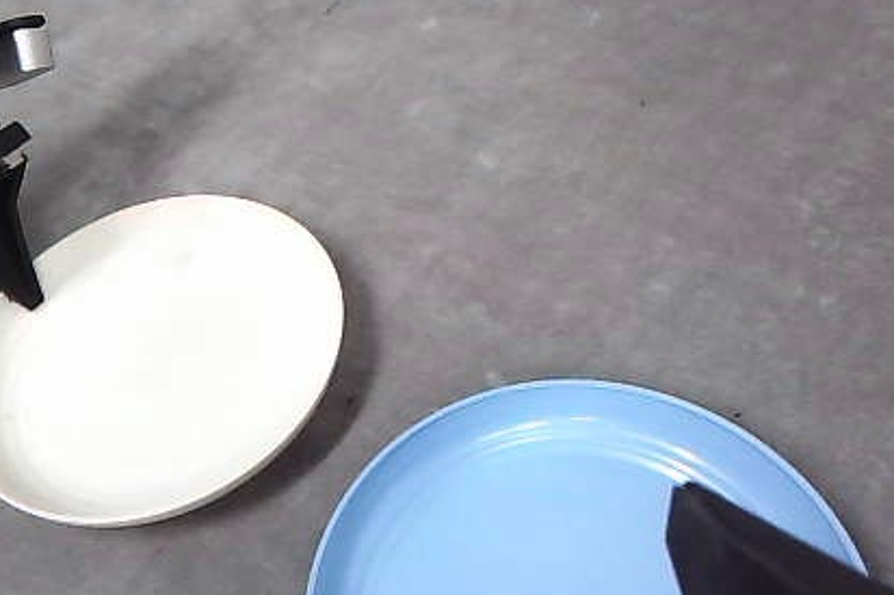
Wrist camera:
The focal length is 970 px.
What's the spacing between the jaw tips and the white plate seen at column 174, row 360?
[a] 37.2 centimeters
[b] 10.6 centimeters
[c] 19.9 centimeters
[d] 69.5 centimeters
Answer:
[a]
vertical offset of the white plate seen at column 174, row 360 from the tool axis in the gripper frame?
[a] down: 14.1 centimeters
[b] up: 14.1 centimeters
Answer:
[a]
